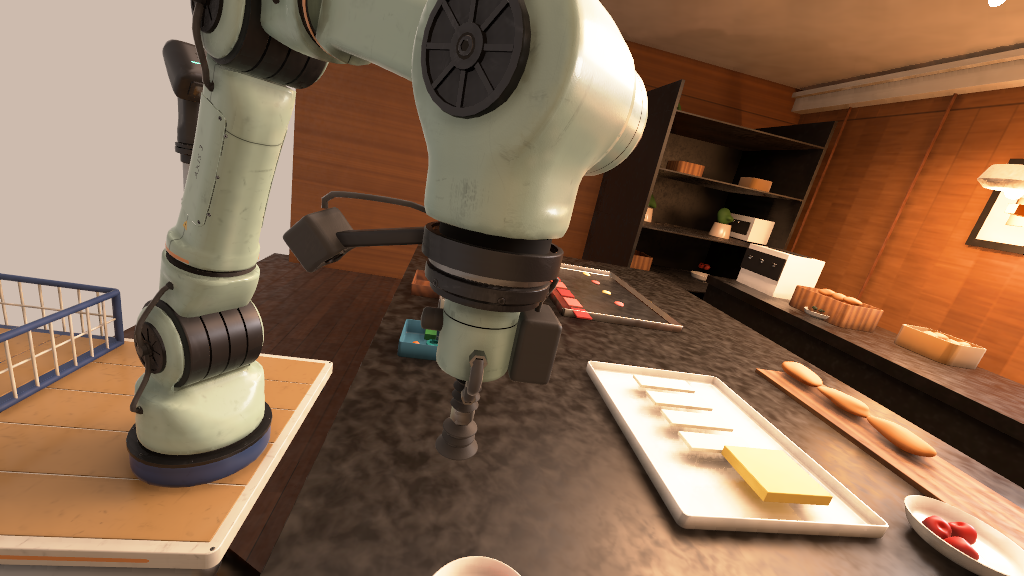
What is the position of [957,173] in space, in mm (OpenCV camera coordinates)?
(3466, -891, 3091)

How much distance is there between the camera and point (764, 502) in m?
0.859

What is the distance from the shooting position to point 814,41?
3.318 meters

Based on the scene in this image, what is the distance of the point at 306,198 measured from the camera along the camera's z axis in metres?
4.238

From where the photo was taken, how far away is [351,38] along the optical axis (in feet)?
0.991

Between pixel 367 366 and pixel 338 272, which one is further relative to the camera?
pixel 338 272

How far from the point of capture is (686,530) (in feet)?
2.454

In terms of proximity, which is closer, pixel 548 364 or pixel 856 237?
pixel 548 364

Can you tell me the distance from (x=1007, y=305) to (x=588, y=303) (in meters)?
3.066

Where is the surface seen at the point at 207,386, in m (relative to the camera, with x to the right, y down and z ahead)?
(-0.421, 0.136, 0.549)

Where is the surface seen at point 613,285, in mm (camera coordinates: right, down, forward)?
(644, -16, 2518)

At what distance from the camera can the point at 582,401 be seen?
1115mm

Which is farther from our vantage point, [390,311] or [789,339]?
[789,339]

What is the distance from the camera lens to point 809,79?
4.172 metres

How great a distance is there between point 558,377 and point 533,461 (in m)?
0.401

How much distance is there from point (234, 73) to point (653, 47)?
4802 millimetres

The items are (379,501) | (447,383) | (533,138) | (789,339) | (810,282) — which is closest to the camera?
(533,138)

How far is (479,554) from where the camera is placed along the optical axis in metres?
0.619

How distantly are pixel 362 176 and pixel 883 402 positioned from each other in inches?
178.14

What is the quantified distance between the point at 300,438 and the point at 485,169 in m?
2.239

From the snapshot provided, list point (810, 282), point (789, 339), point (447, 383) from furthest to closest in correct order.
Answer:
point (810, 282) → point (789, 339) → point (447, 383)

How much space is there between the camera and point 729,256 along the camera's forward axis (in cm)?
443.4

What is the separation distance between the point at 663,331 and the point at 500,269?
1.844m
